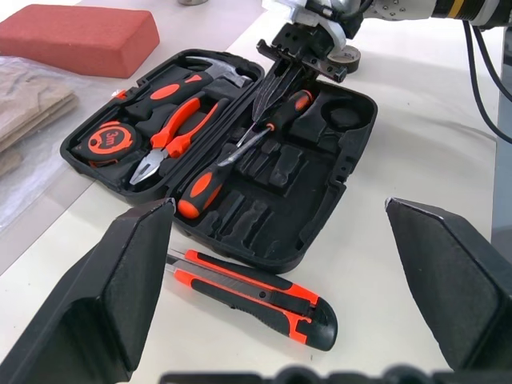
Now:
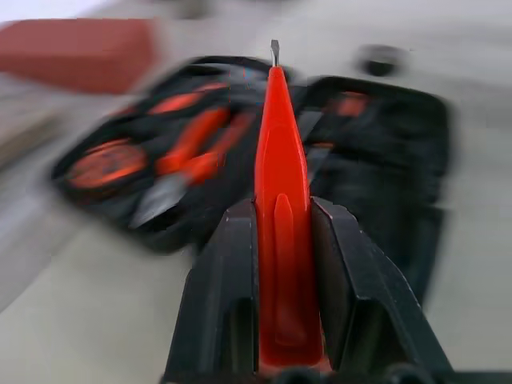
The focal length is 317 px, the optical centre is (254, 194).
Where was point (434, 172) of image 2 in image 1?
[348, 158]
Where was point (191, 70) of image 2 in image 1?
[181, 62]
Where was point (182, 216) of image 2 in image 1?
[158, 181]
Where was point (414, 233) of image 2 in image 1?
[320, 202]
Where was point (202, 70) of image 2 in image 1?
[190, 61]
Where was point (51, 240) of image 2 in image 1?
[67, 193]
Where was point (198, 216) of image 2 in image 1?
[168, 181]
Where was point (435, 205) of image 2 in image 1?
[339, 183]
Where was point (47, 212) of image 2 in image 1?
[64, 173]
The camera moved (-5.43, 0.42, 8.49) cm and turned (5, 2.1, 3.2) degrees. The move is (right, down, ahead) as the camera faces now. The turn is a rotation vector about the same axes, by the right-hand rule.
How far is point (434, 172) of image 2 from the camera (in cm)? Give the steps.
In image 1: (348, 158)
Lens distortion: small
Corrected for the turn = (348, 158) rotated by (-5, -2.1, -3.2) degrees = (334, 181)
Shift in x = 334 - 434 = -100 px
Pixels from centre = 334 - 254 = 80 px
Depth = (focal length × move right - pixels from centre × move ahead) / shift = (317 × (-5.43) - 80 × 8.49) / (-100) = (-1721.31 - 679.2) / (-100) = -2400.51 / (-100) = 24.0 cm
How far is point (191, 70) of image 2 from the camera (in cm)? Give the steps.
In image 1: (181, 62)
Lens distortion: small
Corrected for the turn = (181, 62) rotated by (-5, -2.1, -3.2) degrees = (165, 97)
Shift in y = 97 - 70 = 27 px
Pixels from centre = 97 - 194 = -97 px
Depth = (focal length × move down - pixels from centre × move ahead) / shift = (317 × 0.42 - (-97) × 8.49) / 27 = (133.14 - (-823.53)) / 27 = 956.67 / 27 = 35.4 cm
